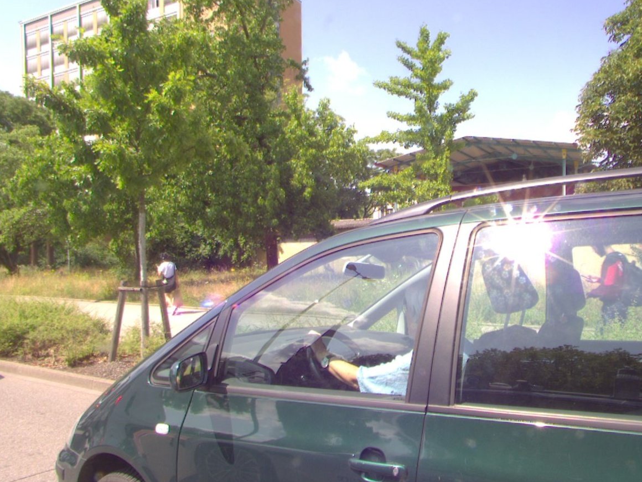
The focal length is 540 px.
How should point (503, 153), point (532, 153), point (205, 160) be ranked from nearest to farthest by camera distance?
point (205, 160) → point (503, 153) → point (532, 153)

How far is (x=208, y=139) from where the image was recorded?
8.54 metres

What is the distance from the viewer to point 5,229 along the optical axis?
28.3 m

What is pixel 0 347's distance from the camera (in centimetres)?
957

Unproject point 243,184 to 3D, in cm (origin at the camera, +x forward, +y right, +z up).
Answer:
(1959, -267, 188)

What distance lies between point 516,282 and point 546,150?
41.8m

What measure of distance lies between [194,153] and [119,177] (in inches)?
59.0

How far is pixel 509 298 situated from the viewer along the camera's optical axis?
163cm

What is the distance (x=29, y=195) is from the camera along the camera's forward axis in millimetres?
18729

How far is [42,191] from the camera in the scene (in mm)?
18655

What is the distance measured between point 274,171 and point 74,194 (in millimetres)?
6705

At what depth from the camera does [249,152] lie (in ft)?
30.2

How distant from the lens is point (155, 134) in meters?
7.85

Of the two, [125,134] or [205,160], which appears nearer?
[125,134]

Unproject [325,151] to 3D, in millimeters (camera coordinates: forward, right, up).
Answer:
(18577, 188, 2882)

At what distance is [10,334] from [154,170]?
3.79 m

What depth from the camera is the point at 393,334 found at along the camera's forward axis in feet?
10.5

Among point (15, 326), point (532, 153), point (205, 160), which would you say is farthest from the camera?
point (532, 153)

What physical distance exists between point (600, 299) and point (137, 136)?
7.94m

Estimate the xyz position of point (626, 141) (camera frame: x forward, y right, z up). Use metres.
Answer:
(13.46, 7.94, 2.49)

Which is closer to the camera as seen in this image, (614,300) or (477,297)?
(614,300)

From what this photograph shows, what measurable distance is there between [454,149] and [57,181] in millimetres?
13108
